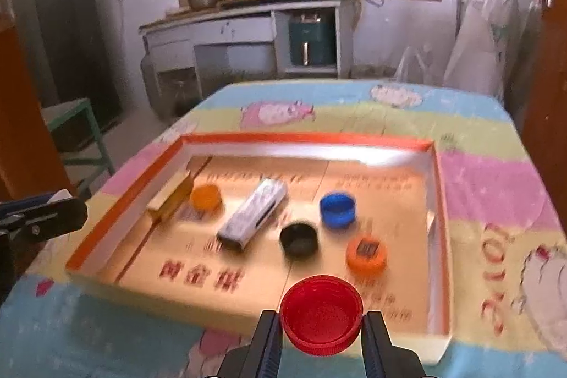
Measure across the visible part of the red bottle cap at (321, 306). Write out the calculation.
Actual size ≈ 3.1 cm
Endpoints: (321, 274), (321, 356)
Size in pixels = 356 - 274 = 82 px
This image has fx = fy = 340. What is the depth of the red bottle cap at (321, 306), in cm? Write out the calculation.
Depth = focal length * actual size / size in pixels = 340 * 3.1 / 82 = 12.9 cm
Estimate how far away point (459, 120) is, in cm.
45.4
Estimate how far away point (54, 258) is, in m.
0.28
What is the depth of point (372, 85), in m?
0.57
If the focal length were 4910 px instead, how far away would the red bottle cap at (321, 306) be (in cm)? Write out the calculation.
Depth = focal length * actual size / size in pixels = 4910 * 3.1 / 82 = 185.6 cm
